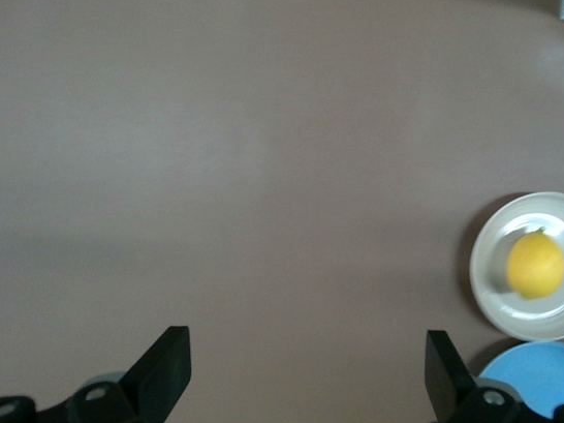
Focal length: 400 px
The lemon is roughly 0.076m across.
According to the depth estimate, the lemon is 0.479m from the camera.
